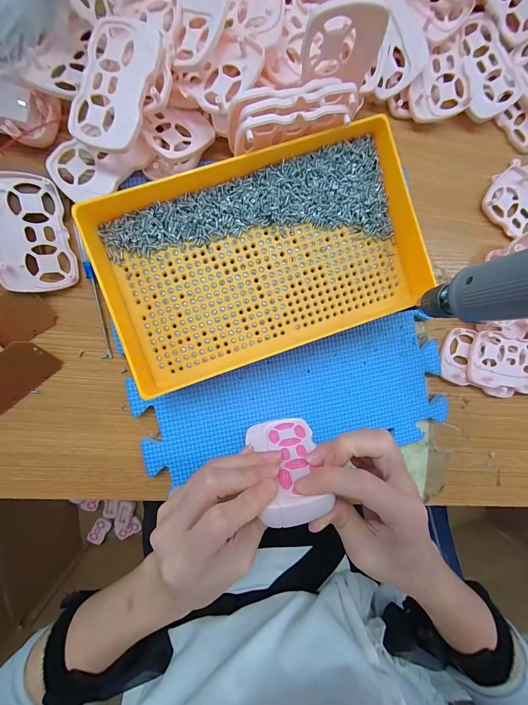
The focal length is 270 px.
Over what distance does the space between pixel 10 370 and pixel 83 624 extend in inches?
8.18

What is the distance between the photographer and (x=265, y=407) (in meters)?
0.243

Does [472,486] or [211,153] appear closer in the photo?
[211,153]

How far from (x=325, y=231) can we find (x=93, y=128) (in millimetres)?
191

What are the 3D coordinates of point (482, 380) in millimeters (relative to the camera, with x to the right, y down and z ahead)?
(218, 27, 265)

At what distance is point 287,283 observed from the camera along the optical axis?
0.228m

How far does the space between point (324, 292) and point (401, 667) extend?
0.340 metres

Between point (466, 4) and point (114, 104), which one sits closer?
point (114, 104)

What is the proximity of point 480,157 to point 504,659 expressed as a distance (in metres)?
0.444

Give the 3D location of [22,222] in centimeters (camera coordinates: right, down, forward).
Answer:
(-19.1, -10.2, 21.0)

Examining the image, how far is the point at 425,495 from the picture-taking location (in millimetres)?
271

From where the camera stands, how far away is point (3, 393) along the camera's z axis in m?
0.219

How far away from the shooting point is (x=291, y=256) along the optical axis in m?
0.228

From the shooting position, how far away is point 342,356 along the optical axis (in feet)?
0.808

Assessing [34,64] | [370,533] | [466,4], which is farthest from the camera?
[466,4]

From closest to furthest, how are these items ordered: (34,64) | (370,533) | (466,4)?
(370,533) → (34,64) → (466,4)

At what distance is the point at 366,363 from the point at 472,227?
0.573ft

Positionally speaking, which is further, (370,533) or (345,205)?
(345,205)

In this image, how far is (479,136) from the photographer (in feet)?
0.863

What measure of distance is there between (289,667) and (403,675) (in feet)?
0.385

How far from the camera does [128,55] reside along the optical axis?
0.189 m

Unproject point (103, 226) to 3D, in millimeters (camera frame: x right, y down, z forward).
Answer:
(-128, -100, 211)

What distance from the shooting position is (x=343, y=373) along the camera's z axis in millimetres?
247
